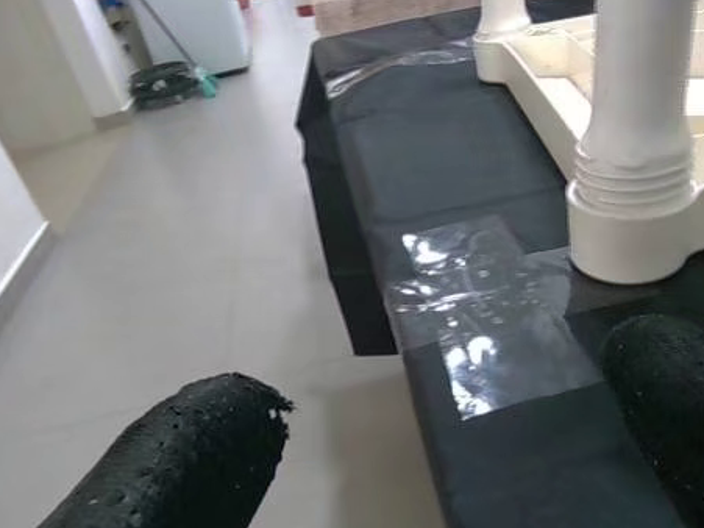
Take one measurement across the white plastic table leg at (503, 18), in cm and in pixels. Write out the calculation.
Real size ~ 3.9 cm
Edges: (481, 17), (529, 20)
Size in the image = sqrt((529 - 481)**2 + (20 - 17)**2) = 48 px
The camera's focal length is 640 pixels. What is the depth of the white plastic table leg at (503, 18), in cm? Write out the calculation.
Distance from the camera = focal length * real size / size in the image = 640 * 3.9 / 48 = 52.0 cm
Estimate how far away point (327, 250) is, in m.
0.972
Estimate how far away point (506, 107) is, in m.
0.489
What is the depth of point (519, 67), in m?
0.462
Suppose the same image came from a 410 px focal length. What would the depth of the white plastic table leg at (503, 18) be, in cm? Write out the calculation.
Distance from the camera = focal length * real size / size in the image = 410 * 3.9 / 48 = 33.3 cm
